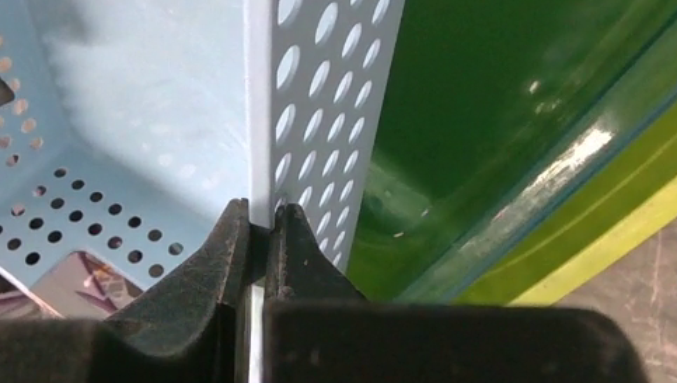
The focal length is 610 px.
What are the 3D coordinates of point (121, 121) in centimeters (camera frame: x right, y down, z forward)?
(-10.7, -3.4, 29.0)

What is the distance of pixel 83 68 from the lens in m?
0.28

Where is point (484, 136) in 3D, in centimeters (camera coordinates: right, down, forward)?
(6.8, -2.6, 29.1)

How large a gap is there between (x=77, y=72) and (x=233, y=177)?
0.312ft

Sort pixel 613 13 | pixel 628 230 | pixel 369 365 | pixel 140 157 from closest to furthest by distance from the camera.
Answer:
pixel 369 365 → pixel 628 230 → pixel 613 13 → pixel 140 157

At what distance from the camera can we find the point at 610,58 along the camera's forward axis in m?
0.24

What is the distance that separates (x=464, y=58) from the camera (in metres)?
0.28

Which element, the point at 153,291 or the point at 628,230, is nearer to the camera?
the point at 153,291

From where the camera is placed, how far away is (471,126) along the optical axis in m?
0.29

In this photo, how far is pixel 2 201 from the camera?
0.31 meters

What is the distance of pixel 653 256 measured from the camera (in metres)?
0.27

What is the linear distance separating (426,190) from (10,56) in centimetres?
21.8

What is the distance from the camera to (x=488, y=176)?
0.977 ft

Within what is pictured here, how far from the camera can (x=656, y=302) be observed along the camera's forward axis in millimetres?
279

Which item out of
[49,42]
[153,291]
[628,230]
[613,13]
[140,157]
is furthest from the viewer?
[140,157]

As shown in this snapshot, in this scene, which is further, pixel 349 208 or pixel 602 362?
pixel 349 208

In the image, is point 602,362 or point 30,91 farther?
point 30,91

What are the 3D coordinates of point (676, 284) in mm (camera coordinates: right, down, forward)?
(142, 38, 270)

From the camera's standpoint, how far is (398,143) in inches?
12.57

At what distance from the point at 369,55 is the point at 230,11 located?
0.247 feet

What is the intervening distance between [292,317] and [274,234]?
0.268 feet

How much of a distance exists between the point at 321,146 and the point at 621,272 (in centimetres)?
19.4

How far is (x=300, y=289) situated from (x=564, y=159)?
141mm
